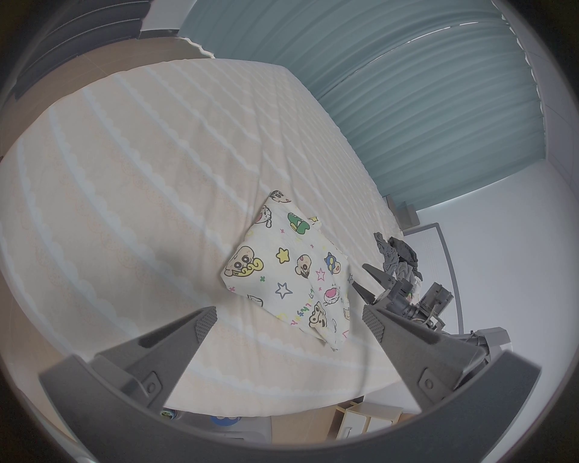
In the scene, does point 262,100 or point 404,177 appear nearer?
point 262,100

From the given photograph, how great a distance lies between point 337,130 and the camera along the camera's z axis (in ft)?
3.17

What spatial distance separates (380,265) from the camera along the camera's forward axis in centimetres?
69.0

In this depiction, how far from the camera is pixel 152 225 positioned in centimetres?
15.2

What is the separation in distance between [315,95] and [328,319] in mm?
1572

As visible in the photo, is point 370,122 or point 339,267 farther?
point 370,122

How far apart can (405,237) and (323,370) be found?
5.942 feet

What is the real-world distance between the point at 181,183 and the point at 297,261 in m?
0.21

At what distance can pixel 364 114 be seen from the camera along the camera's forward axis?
3.573 feet

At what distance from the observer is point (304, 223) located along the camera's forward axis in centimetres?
28.2

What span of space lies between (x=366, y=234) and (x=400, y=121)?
122.0 centimetres

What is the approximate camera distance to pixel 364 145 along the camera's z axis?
1305 millimetres

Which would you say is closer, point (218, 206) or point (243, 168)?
point (218, 206)

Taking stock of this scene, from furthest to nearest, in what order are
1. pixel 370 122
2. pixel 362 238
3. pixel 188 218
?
pixel 370 122 > pixel 362 238 > pixel 188 218

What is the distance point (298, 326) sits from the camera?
0.819 ft

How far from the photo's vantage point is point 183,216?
0.18m

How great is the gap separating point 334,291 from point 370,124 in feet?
4.96

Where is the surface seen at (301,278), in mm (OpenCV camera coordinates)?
(19, 75, 240)

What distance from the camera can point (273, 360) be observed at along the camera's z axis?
20.3 centimetres

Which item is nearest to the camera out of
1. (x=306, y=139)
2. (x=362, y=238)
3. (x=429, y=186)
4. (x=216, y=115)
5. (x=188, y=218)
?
(x=188, y=218)

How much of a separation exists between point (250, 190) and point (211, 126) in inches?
6.18

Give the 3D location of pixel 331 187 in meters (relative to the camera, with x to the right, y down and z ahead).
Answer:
(0.153, -0.157, 0.538)

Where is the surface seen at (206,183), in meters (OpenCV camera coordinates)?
(-0.128, -0.074, 0.219)
